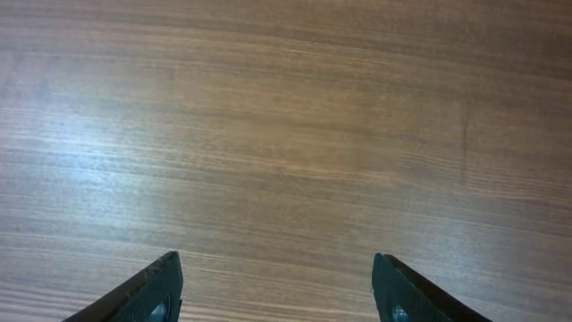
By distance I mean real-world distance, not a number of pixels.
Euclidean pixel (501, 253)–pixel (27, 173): 46.1 cm.
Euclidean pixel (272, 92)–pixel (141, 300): 25.8 cm.
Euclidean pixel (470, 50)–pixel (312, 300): 31.6 cm.
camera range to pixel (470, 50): 32.2 cm.
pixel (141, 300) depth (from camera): 6.7 cm.
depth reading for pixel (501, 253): 27.3 cm.
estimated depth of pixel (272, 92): 30.3 cm.
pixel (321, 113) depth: 30.0 cm.
